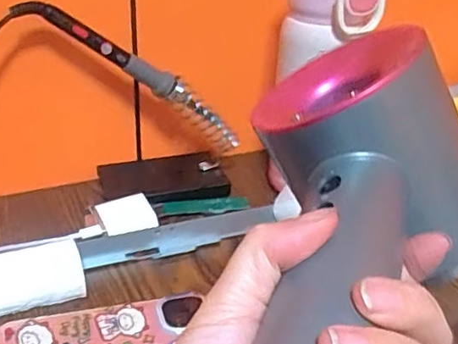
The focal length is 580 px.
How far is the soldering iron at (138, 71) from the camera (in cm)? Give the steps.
Edges: (23, 2), (238, 141)
Actual size parallel to the image plane: about 21.2 cm
Size in pixels = sqrt((238 - 23)^2 + (141 - 2)^2) = 256 px
Distance = focal length * actual size / size in pixels = 580 * 21.2 / 256 = 48.0 cm
